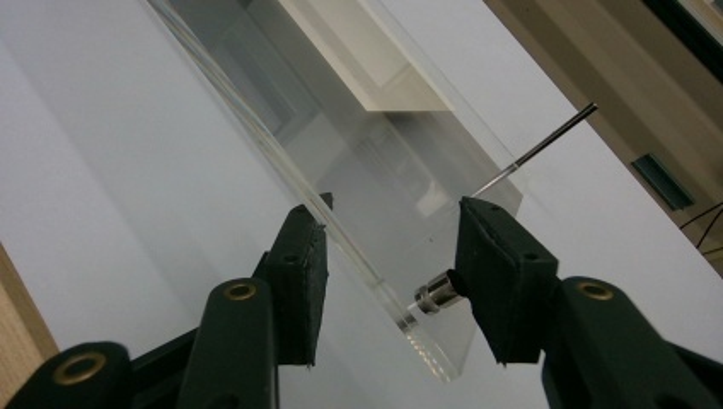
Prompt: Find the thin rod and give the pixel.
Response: 546,142

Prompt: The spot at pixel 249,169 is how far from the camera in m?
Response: 0.173 meters

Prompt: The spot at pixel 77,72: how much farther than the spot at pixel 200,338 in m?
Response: 0.095 meters

